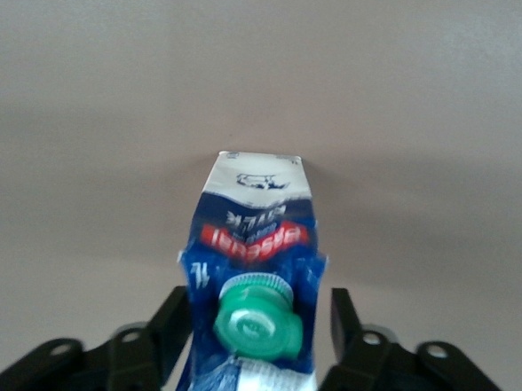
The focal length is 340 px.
distance from fingertips to the green cap at pixel (x=257, y=319)? Answer in millimetres.
~33 mm
